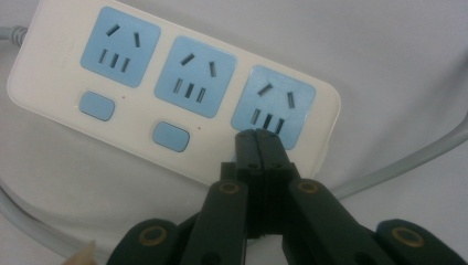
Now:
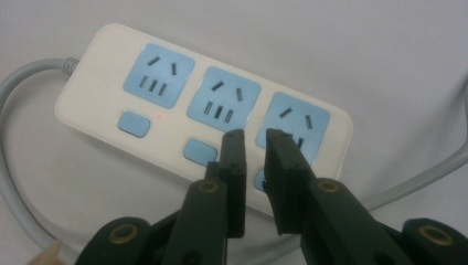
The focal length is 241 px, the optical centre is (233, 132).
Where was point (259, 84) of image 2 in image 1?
[236, 56]
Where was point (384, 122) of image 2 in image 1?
[379, 93]
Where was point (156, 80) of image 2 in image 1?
[117, 53]
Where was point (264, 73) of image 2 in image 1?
[246, 38]
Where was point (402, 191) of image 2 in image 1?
[389, 172]
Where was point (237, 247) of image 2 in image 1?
hidden
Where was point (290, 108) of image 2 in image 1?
[271, 84]
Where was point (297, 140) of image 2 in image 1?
[277, 121]
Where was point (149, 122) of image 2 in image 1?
[113, 103]
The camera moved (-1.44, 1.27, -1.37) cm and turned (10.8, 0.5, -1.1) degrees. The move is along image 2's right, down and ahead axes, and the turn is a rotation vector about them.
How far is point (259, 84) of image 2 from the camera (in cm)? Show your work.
In image 1: (236, 56)
Lens distortion: small
With the camera's turn undone = (236, 56) rotated by (-10.8, -0.5, 1.1) degrees = (235, 104)
Disparity in x = 235 - 259 = -24 px
Pixels from centre = 235 - 233 = 2 px
Depth = (focal length · move right - pixels from centre · move ahead) / disparity = (241 · (-1.44) - 2 · (-1.37)) / (-24) = (-347.04 - (-2.74)) / (-24) = -344.3 / (-24) = 14.3 cm
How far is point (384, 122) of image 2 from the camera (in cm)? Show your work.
In image 1: (379, 93)
Lens distortion: small
With the camera's turn undone = (379, 93) rotated by (-10.8, -0.5, 1.1) degrees = (375, 142)
Disparity in y = 142 - 122 = 20 px
Pixels from centre = 142 - 132 = 10 px
Depth = (focal length · move down - pixels from centre · move ahead) / disparity = (241 · 1.27 - 10 · (-1.37)) / 20 = (306.07 - (-13.7)) / 20 = 319.77 / 20 = 16.0 cm
